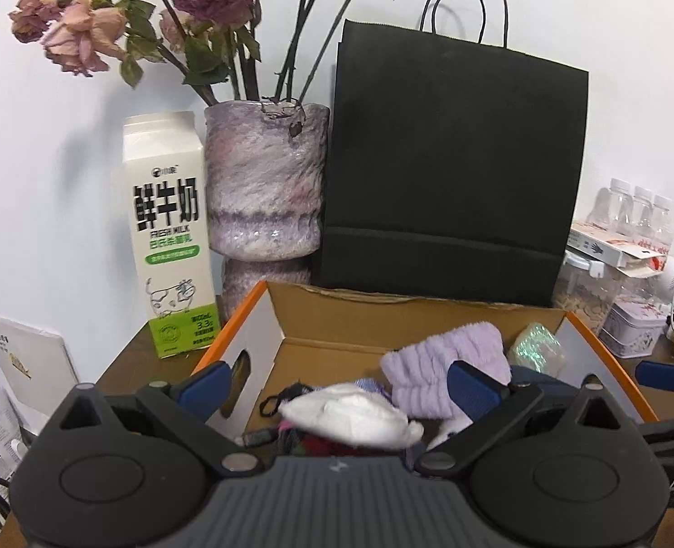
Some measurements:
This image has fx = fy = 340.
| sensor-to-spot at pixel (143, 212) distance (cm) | 25.0 |
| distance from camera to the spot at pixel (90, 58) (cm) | 15.7 |
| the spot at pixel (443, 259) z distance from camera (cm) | 31.6 |
